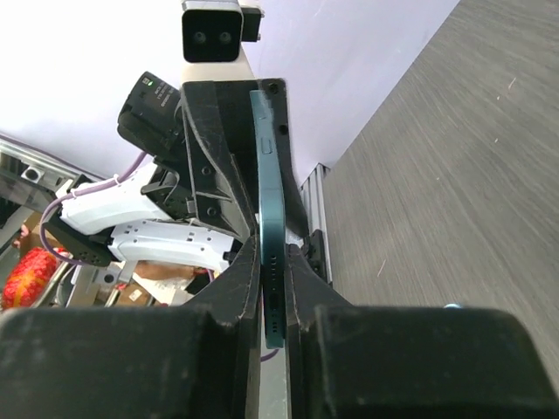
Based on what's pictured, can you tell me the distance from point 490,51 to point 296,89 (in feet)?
1.151

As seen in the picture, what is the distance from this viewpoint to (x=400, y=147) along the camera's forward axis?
494 millimetres

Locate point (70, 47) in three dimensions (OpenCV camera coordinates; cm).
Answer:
(-38.9, -29.8, 62.5)

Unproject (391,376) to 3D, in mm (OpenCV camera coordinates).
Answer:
(10, 15, 30)

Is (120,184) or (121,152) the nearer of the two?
(120,184)

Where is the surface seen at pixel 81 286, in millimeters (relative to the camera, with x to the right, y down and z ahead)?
(-387, 151, 660)

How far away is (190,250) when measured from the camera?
49.7 centimetres

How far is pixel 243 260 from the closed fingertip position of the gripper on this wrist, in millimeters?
36

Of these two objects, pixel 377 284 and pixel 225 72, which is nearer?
pixel 225 72

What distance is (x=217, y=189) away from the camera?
23.3 centimetres

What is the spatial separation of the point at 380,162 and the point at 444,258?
0.751 feet

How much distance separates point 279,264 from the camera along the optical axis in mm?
110

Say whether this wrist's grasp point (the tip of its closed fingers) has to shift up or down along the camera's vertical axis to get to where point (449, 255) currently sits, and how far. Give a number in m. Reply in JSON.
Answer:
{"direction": "down", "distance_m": 0.027}

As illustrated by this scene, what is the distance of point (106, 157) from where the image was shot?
0.786m

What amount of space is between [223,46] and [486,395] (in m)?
0.264

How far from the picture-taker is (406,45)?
600mm

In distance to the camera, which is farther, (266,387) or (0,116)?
(0,116)

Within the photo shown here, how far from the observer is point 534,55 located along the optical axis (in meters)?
0.338

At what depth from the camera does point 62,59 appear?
25.23 inches

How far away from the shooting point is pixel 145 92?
0.294 meters

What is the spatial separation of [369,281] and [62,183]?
739 mm

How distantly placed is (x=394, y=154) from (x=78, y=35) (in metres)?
0.591

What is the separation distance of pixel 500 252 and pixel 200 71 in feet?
0.918

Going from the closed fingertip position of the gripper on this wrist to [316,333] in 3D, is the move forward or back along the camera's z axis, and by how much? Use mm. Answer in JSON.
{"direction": "back", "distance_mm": 107}

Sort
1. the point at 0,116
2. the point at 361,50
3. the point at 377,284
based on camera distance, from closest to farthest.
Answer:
the point at 377,284
the point at 361,50
the point at 0,116

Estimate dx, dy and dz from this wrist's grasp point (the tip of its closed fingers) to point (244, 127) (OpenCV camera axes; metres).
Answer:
(-0.024, -0.077, 0.098)

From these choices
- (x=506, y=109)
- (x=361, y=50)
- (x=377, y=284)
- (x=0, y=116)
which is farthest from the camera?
(x=0, y=116)
